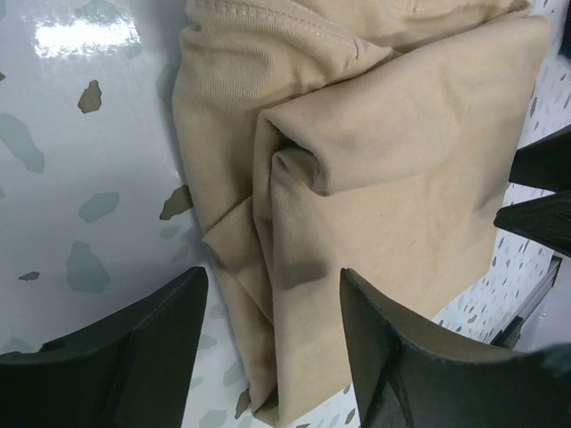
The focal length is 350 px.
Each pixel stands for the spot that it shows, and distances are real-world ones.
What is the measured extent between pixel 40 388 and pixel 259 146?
0.304 ft

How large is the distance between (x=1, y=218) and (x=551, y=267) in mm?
876

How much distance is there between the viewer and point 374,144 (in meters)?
0.130

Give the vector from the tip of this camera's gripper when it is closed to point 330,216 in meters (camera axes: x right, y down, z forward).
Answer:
(0.026, -0.025, 0.009)

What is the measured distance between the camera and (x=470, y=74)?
0.185 m

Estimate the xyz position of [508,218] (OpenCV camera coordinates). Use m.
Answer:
(0.153, 0.001, 0.242)

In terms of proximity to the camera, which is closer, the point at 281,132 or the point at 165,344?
the point at 165,344

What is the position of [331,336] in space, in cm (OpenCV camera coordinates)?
(2.1, 6.2, 18.0)

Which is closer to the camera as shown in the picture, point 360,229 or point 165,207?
point 165,207

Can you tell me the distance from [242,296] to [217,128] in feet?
0.265

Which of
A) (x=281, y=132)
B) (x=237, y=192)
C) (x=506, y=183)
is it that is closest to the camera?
(x=281, y=132)

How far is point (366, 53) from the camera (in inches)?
5.21

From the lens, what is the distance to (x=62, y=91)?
0.337 ft

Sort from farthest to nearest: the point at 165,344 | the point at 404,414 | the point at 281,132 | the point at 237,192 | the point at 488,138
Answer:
the point at 488,138 → the point at 237,192 → the point at 281,132 → the point at 165,344 → the point at 404,414

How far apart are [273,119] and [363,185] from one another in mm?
41

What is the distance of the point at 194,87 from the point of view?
116 mm

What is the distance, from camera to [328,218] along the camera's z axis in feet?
0.512

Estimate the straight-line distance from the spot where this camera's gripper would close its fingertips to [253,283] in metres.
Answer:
0.016

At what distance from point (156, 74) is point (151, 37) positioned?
0.011m

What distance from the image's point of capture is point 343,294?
0.136 meters

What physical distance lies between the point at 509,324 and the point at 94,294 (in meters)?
0.691

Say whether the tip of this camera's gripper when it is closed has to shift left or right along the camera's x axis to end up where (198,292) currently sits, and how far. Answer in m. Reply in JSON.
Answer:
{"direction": "left", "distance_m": 0.027}

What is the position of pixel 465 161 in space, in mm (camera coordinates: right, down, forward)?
(114, -36, 227)

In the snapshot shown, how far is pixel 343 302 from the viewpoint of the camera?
13.6 centimetres

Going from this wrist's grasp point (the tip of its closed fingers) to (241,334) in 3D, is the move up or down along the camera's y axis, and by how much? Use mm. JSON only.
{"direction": "down", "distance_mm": 36}

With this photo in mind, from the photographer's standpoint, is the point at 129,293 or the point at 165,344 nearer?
the point at 165,344

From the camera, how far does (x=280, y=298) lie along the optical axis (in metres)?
0.150
